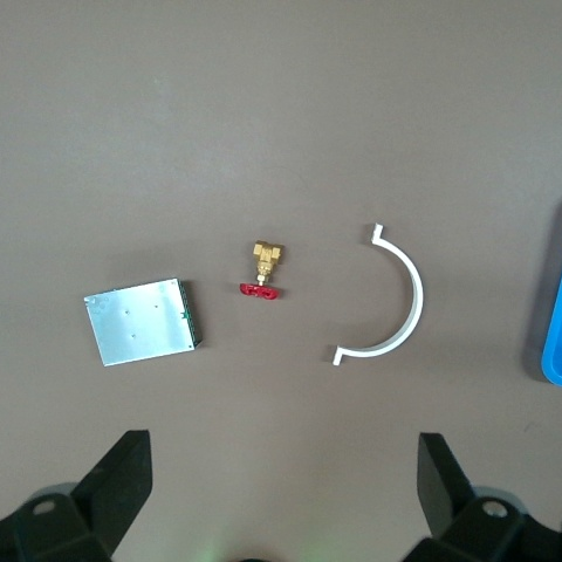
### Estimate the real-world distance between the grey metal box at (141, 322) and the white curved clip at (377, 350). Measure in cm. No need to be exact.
~32 centimetres

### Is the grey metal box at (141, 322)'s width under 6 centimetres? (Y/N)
N

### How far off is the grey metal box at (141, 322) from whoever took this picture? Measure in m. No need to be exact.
~0.60 metres

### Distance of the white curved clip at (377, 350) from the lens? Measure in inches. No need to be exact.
~24 inches

